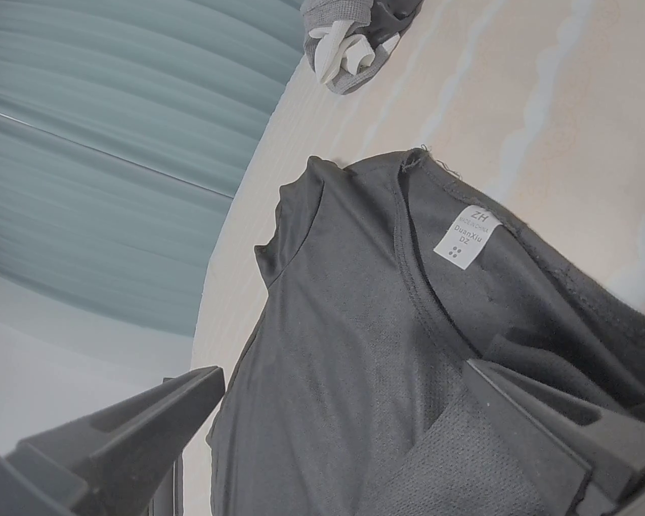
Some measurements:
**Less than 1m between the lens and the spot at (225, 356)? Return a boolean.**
true

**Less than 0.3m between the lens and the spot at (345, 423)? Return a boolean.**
true

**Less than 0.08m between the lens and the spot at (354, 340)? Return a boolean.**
false

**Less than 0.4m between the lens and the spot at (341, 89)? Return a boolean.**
true

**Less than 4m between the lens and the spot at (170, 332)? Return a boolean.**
true

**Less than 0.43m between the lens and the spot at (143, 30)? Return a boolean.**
false

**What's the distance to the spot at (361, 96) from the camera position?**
0.281m

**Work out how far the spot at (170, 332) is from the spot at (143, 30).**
2.436m

